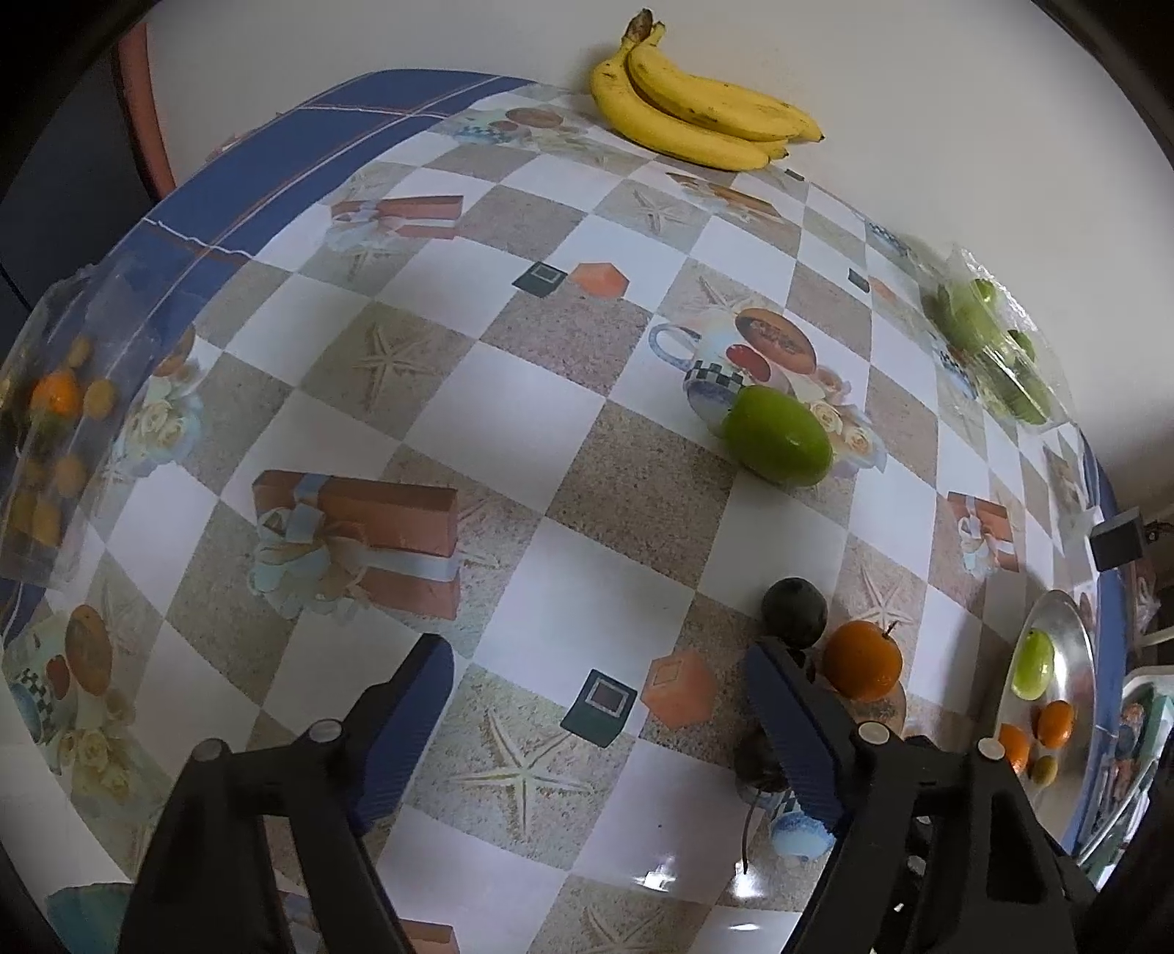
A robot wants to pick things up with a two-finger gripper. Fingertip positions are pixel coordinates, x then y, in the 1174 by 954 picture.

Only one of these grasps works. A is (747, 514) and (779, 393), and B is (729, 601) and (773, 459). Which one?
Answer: A

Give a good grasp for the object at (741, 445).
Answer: [[685, 403], [840, 501]]

